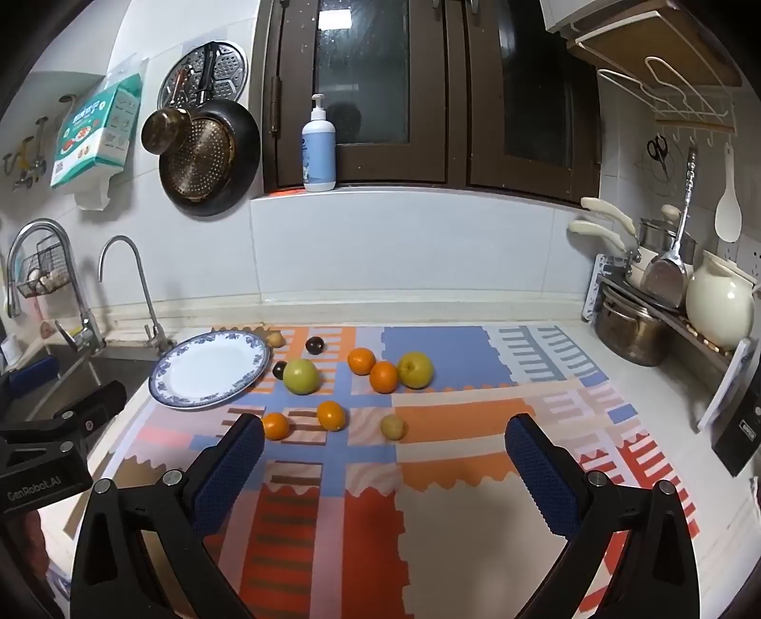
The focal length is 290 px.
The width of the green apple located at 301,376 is 50 mm.
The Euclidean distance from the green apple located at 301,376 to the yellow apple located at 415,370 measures 146 mm.
